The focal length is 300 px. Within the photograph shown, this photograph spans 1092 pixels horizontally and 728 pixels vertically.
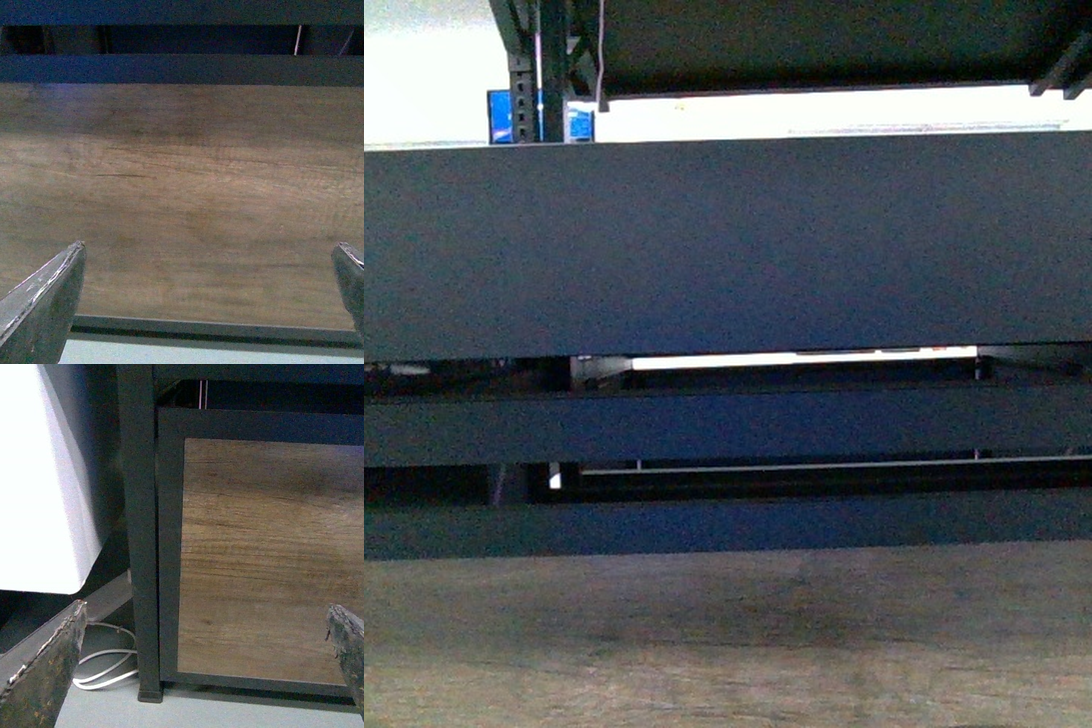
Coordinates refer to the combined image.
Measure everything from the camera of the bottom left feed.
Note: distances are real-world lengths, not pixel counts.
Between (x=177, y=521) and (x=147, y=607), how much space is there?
0.504 feet

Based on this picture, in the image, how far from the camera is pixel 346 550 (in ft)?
1.185

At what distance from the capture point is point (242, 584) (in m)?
0.403

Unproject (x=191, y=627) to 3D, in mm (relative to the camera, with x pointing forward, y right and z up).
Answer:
(461, 14, -125)

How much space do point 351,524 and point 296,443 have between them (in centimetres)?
11.9

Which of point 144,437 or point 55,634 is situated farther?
point 144,437

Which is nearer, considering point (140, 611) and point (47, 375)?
point (47, 375)

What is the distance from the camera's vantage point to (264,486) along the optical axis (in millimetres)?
326

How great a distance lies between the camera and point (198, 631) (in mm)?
464

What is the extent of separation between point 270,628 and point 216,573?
131 mm

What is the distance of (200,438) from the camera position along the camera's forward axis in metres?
0.304

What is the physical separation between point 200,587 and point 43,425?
0.866 ft

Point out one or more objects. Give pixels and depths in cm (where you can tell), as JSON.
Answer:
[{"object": "white cabinet", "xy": [6, 478]}, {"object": "floor", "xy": [165, 714], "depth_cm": 58.5}, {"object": "white cable", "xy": [92, 686]}]

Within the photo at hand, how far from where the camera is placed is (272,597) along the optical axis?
41.1 cm

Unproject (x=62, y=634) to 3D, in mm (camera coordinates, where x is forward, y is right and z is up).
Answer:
(82, -33, -24)

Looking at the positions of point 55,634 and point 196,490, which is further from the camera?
point 196,490

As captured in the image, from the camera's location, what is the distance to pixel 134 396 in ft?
0.934

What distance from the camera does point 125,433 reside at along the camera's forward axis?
0.992 feet
